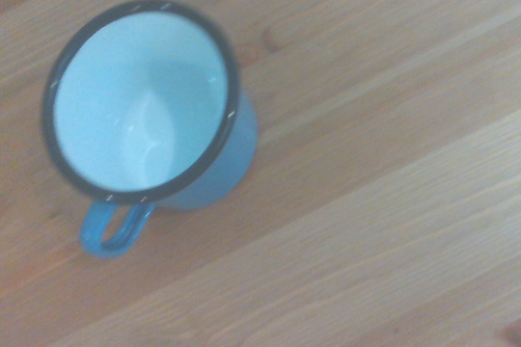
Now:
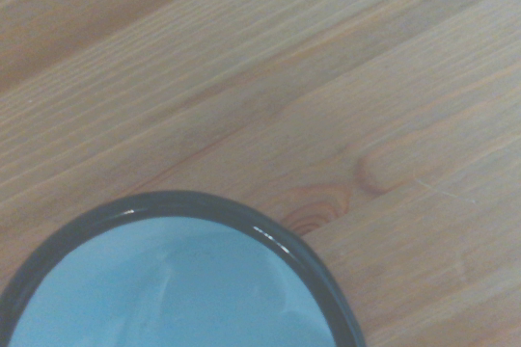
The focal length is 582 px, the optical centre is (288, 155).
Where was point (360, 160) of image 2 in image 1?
[267, 28]
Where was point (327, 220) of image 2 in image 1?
[244, 64]
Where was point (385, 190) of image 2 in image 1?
[280, 46]
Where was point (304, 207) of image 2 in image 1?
hidden
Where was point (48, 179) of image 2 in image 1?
hidden
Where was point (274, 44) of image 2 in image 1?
out of view
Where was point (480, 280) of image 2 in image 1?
[330, 98]
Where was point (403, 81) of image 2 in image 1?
out of view
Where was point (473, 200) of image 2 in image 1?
[331, 52]
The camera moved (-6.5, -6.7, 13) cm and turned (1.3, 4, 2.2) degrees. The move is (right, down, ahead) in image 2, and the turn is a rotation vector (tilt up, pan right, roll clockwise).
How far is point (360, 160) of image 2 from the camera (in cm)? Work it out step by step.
Match in image 1: (267, 28)
Lens distortion: small
Corrected for the turn = (267, 28) rotated by (-1.3, -4, -2.2) degrees = (222, 43)
Shift in x = 222 - 360 = -138 px
Pixels from centre = 222 - 288 = -66 px
Depth = (focal length * move right - pixels from centre * move ahead) / shift = (582 * (-6.5) - (-66) * 13) / (-138) = (-3783 - (-858)) / (-138) = -2925 / (-138) = 21.2 cm
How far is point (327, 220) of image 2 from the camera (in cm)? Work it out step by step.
Match in image 1: (244, 64)
Lens distortion: small
Corrected for the turn = (244, 64) rotated by (-1.3, -4, -2.2) degrees = (200, 79)
Shift in y = 79 - 220 = -141 px
Pixels from centre = 79 - 155 = -76 px
Depth = (focal length * move down - pixels from centre * move ahead) / shift = (582 * (-6.7) - (-76) * 13) / (-141) = (-3899.4 - (-988)) / (-141) = -2911.4 / (-141) = 20.6 cm
